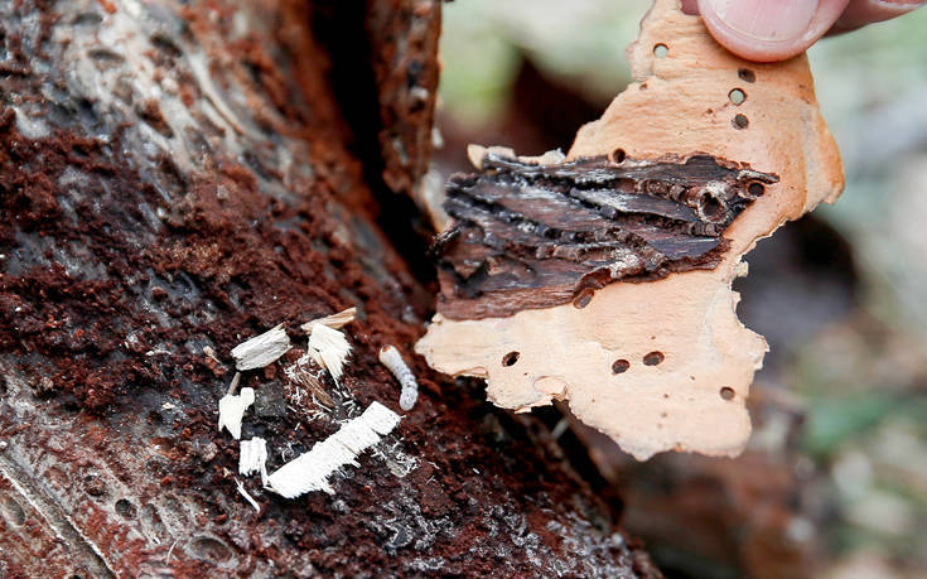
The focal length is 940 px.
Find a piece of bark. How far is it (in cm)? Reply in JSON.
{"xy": [582, 227], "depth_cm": 11.6}
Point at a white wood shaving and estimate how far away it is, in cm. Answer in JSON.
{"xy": [333, 453], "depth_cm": 10.7}
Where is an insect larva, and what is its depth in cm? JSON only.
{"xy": [401, 376], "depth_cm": 11.4}
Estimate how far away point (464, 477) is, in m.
0.111
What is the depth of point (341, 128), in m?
0.152
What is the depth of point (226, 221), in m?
0.115
